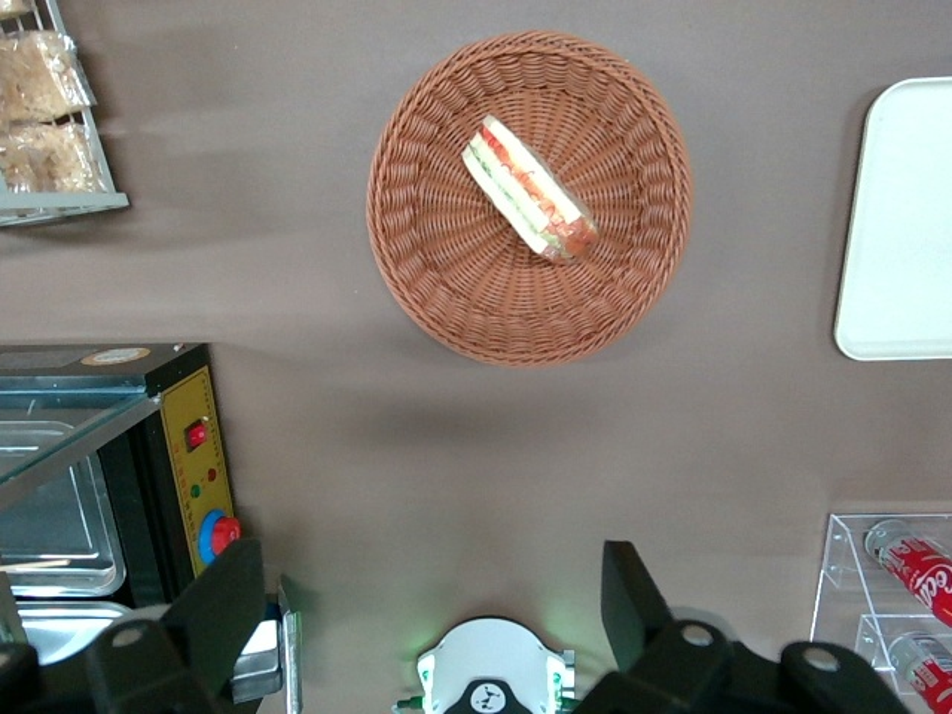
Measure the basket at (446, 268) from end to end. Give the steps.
True size ≈ 29.1 cm
Opposite edges: (529, 33), (529, 365)
Size in the image = 365 - 33 = 332 px
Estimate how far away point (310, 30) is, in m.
0.54
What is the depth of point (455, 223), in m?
0.57
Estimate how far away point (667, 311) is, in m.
0.60
